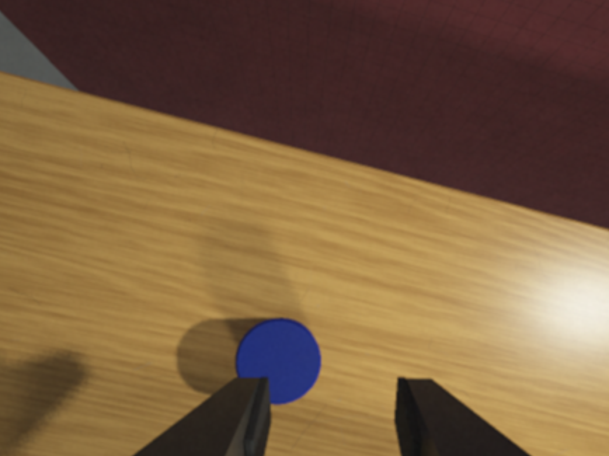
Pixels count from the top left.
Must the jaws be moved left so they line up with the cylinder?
yes
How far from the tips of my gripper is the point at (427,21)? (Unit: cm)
41.6cm in a straight line.
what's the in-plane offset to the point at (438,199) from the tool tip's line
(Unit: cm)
Go 6.0cm right and 1.5cm up.
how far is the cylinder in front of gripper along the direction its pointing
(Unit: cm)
8.3cm along the approach axis.
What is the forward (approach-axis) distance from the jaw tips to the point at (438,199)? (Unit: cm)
It's 16.2cm.
